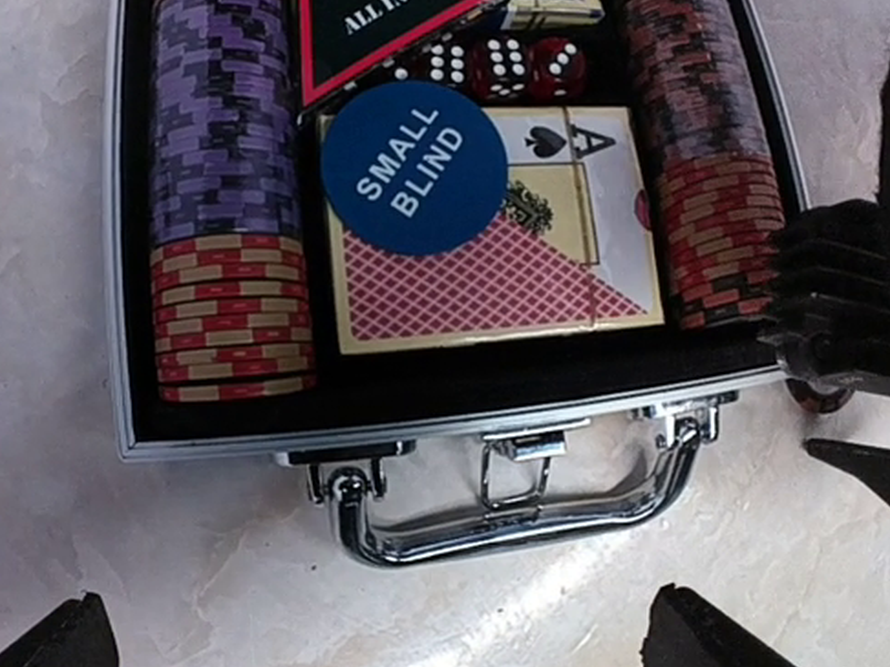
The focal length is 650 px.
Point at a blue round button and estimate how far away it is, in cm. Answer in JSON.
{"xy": [413, 158], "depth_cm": 16.2}
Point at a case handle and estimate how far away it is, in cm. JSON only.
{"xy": [523, 519], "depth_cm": 17.7}
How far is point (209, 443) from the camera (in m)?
0.15
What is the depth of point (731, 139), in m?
0.15
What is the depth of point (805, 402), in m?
0.19
